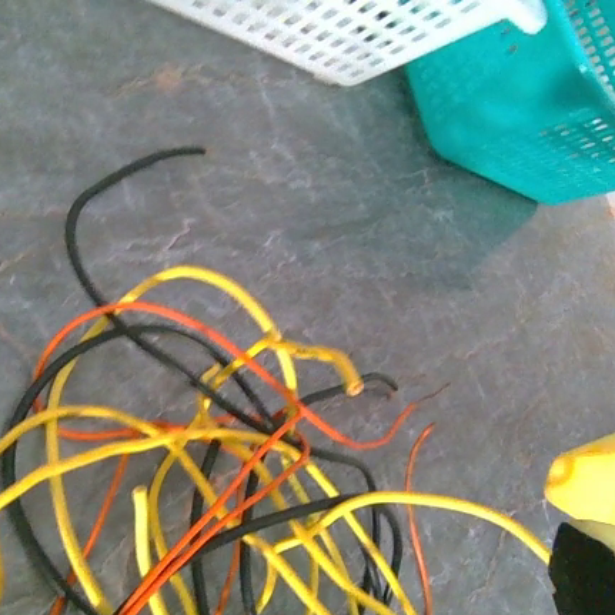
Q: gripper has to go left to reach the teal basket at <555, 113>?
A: No
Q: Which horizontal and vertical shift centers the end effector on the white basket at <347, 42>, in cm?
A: right 3.6, up 8.7
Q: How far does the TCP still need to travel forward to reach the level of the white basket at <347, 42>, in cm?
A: 25.2
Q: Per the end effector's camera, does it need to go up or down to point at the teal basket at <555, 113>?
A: up
